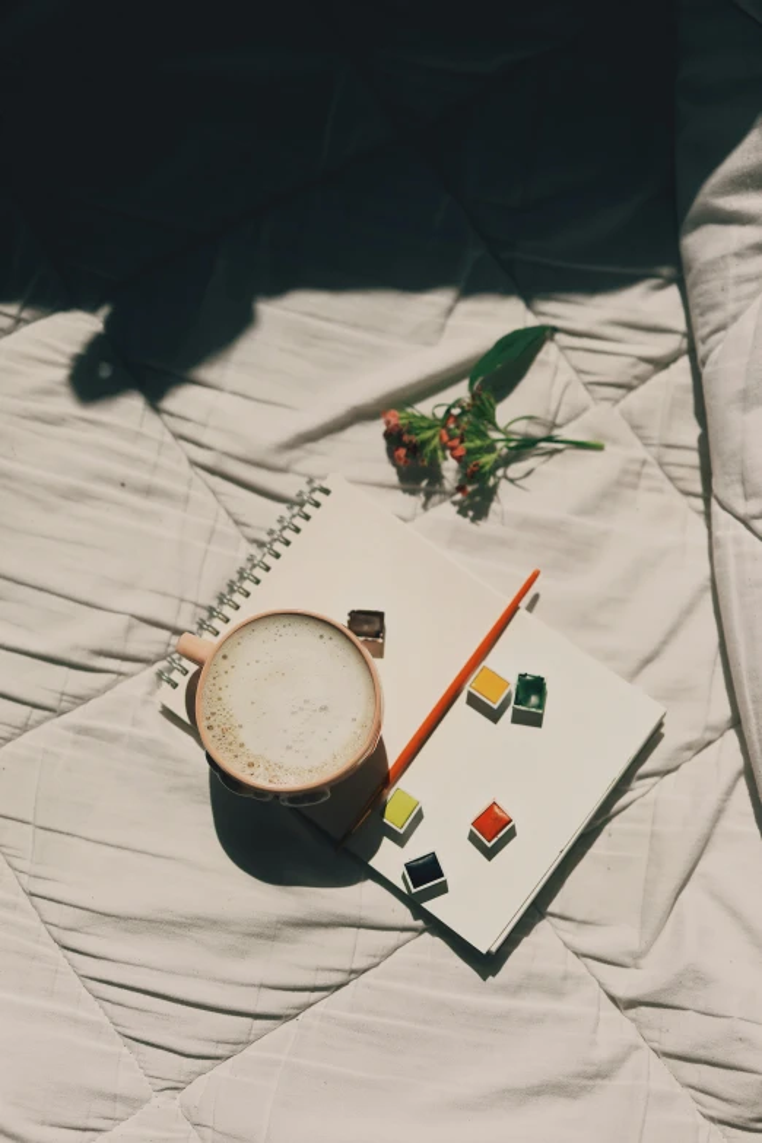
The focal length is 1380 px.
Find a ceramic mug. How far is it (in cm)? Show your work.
Location: (244, 780)
Opposite edges: (189, 632), (336, 783)
Apparent size = √((336 − 189)² + (783 − 632)²) = 211 px
Physical size ≈ 9.2 cm
Distance = focal length × physical size / apparent size = 1380 × 9.2 / 211 = 60.2 cm
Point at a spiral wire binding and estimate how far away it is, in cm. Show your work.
Location: (251, 572)
Opposite edges: (164, 682), (321, 483)
Apparent size = √((321 − 164)² + (682 − 483)²) = 253 px
Physical size ≈ 12.6 cm
Distance = focal length × physical size / apparent size = 1380 × 12.6 / 253 = 68.7 cm
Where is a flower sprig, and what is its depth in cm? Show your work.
Location: (476, 425)
Opposite edges: (406, 469), (549, 332)
Apparent size = √((549 − 406)² + (469 − 332)²) = 198 px
Physical size ≈ 10.0 cm
Distance = focal length × physical size / apparent size = 1380 × 10.0 / 198 = 69.7 cm
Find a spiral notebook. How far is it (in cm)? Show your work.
Location: (413, 678)
Opposite edges: (282, 516), (562, 853)
Apparent size = √((562 − 282)² + (853 − 516)²) = 438 px
Physical size ≈ 21.2 cm
Distance = focal length × physical size / apparent size = 1380 × 21.2 / 438 = 66.8 cm
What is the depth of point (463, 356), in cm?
70.5
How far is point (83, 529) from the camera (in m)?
0.695
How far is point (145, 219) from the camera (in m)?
0.717
